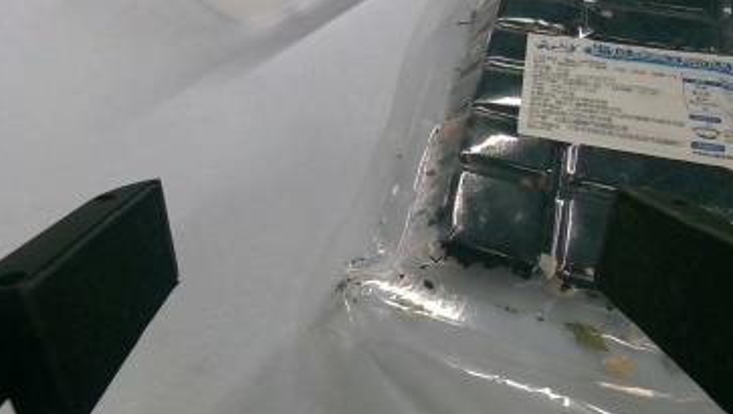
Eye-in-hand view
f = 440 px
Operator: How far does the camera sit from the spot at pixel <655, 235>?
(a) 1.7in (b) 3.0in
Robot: (b) 3.0in
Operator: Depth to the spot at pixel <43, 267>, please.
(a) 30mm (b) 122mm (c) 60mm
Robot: (c) 60mm
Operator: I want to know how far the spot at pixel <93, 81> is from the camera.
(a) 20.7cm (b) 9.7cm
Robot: (a) 20.7cm
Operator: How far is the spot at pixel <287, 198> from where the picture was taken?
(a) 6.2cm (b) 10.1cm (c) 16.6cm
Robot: (c) 16.6cm
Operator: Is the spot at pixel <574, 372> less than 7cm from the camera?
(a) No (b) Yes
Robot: (a) No
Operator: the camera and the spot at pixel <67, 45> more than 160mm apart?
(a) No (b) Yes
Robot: (b) Yes
